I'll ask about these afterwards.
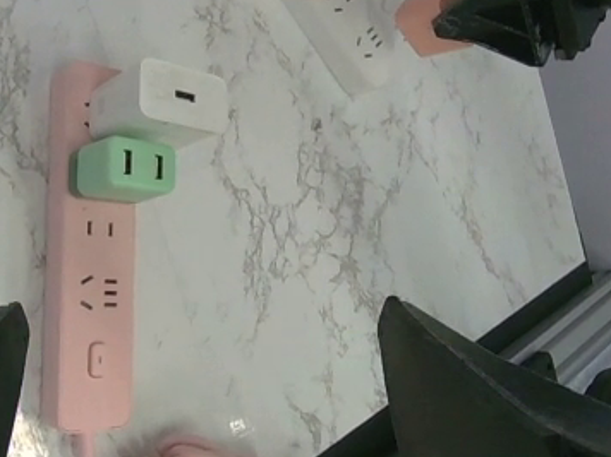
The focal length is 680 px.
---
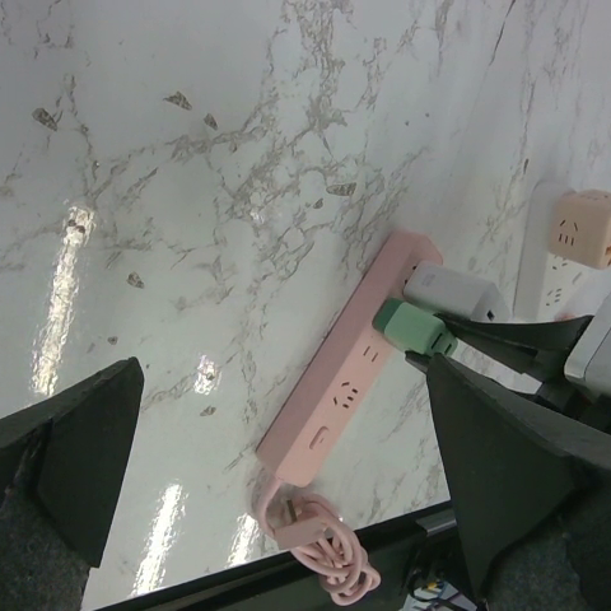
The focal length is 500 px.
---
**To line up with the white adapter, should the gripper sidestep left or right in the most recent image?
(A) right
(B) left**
A

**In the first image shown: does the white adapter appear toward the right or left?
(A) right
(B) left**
B

